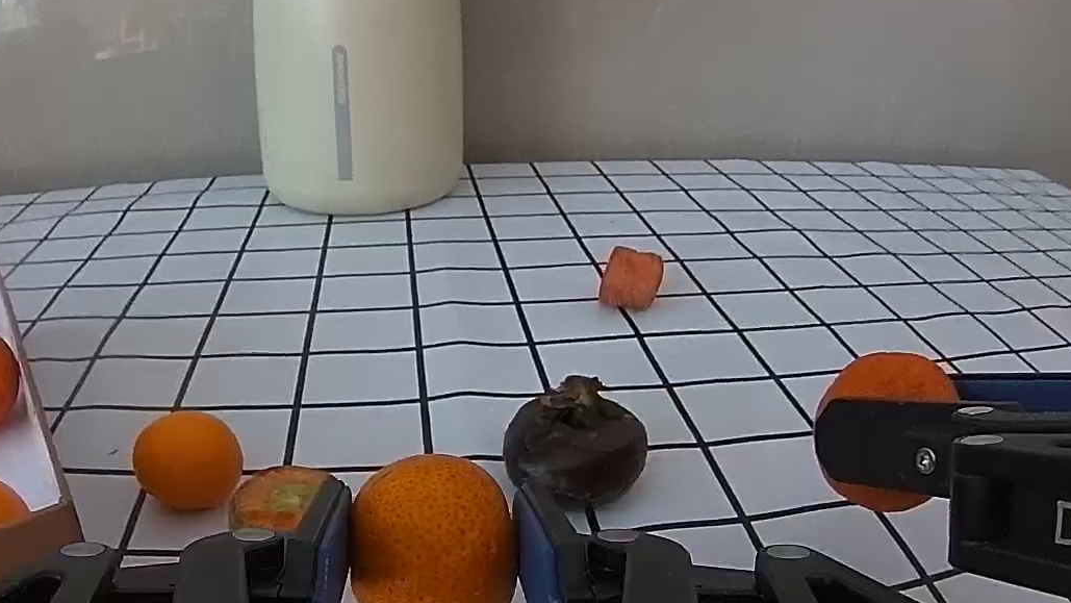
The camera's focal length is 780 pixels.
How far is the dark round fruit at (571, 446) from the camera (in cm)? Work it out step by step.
Real size ≈ 4.0 cm
Endpoints: (526, 404), (622, 495)
Size in pixels = √((622 − 526)² + (495 − 404)²) = 132 px
Depth = focal length × real size / size in pixels = 780 × 4.0 / 132 = 23.6 cm
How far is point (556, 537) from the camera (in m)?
0.112
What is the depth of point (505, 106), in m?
0.578
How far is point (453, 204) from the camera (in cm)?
48.5
